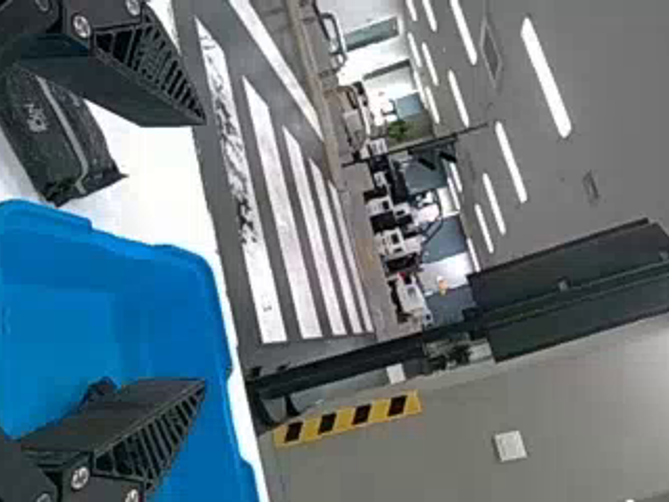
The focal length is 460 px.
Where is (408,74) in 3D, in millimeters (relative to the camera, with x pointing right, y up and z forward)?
(1490, 3522, 8910)

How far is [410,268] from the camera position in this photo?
10061mm

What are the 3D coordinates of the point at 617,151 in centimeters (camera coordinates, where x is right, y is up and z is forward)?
(222.1, 78.0, 336.6)

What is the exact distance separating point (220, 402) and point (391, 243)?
934.1 centimetres

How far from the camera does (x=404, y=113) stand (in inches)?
347.52

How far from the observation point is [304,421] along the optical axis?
7.863 feet

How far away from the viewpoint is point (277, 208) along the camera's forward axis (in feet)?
11.78

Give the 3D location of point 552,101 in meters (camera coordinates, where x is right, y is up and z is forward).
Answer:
(2.150, 1.473, 4.277)

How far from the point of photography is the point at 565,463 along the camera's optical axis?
2.04 m

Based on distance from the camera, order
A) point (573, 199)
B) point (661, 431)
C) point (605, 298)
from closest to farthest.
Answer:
point (605, 298)
point (661, 431)
point (573, 199)

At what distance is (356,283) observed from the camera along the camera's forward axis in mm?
6261

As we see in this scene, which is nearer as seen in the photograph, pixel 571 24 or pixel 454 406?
pixel 454 406

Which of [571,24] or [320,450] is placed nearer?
[320,450]

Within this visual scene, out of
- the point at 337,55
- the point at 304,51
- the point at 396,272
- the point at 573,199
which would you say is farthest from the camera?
the point at 396,272

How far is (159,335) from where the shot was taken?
1.483 ft

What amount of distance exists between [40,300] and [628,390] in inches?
94.31

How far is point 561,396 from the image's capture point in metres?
2.09

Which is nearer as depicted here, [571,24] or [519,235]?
[571,24]

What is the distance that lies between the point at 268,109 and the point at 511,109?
334.8 cm

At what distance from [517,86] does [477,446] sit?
4536 millimetres

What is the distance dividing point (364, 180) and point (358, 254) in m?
1.21

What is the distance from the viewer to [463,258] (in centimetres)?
1115.9

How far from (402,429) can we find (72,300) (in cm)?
212.2
